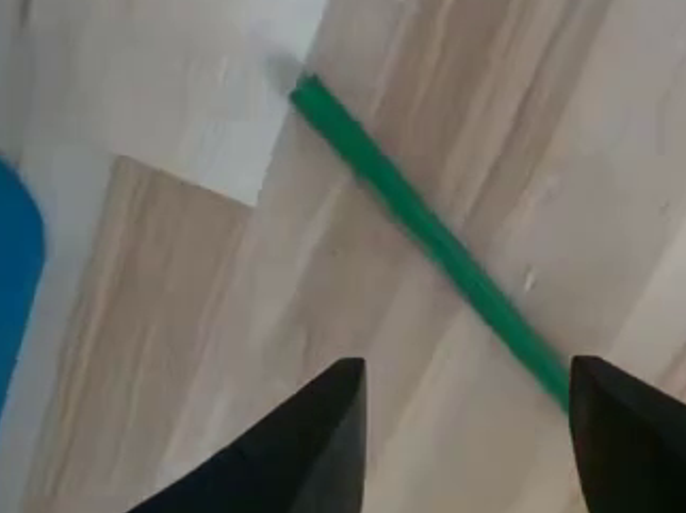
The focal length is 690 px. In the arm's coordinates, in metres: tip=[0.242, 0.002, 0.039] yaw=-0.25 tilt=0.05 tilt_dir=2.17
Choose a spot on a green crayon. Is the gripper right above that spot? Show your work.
Green crayon: pixel (425, 239)
Going straight down, the gripper lands at: (466, 277)
Error right in the image ≈ -0.010 m
Error up in the image ≈ 0.009 m
Image right, in the arm's axes = (cos(yaw), sin(yaw)) = (cos(-0.25), sin(-0.25)) = (0.969, -0.247)
Image up, in the arm's axes = (-sin(yaw), cos(yaw)) = (0.247, 0.969)
Move = error right × image right + error up × image up = -0.010 × (0.969, -0.247) + 0.009 × (0.247, 0.969) = (-0.007, 0.011) m
Goal = tip + move = (0.242, 0.002) + (-0.007, 0.011) = (0.235, 0.013) m
Distance to move = √((-0.007)² + 0.011²) = 0.013 m
Lined up (within 0.02 m)? 0.013 < 0.02, so yes
